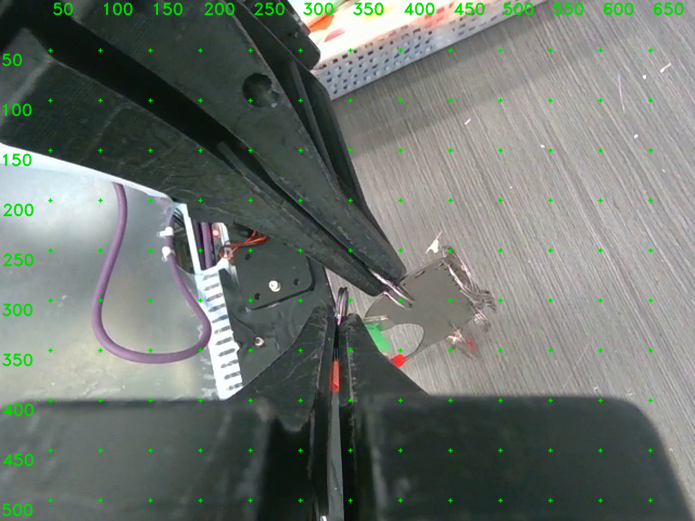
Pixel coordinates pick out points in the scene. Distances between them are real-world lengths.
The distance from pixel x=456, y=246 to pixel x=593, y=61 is 21 cm.
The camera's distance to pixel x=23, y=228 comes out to 54 cm.
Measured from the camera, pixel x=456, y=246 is 41 cm away.
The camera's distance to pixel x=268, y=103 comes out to 11 cm.
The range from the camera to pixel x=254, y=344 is 43 cm.
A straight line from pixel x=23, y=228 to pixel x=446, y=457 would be 64 cm long.
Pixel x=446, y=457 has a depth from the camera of 3 cm.
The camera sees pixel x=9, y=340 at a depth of 51 cm.
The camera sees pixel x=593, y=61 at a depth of 41 cm.
